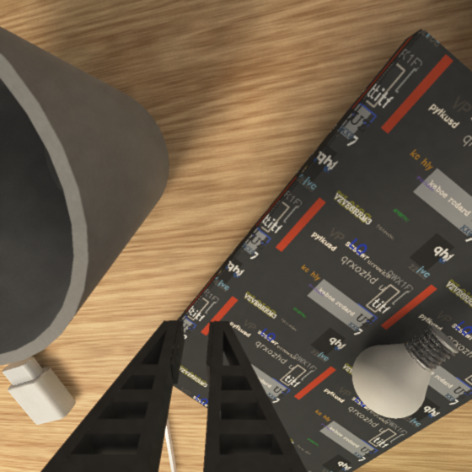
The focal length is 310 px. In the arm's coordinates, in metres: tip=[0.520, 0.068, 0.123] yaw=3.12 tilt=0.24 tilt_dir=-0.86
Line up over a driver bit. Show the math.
Driver bit: at (170, 447)
Where the gripper would land: (217, 281)
Error right in the picture ≈ -0.032 m
Error up in the picture ≈ -0.128 m
Picture right, in the arm's axes = (cos(yaw), sin(yaw)) = (cos(3.12), sin(3.12)) = (-1.000, 0.022)
Picture up, in the arm's axes = (-sin(yaw), cos(yaw)) = (-0.022, -1.000)
Move = error right × picture right + error up × picture up = -0.032 × (-1.000, 0.022) + (-0.128) × (-0.022, -1.000) = (0.035, 0.127) m
New position = tip + move = (0.520, 0.068) + (0.035, 0.127) = (0.555, 0.195) m
Length of the move = √(0.035² + 0.127²) = 0.132 m
Already lined up (within 0.02 m)? 0.132 ≥ 0.02, so no
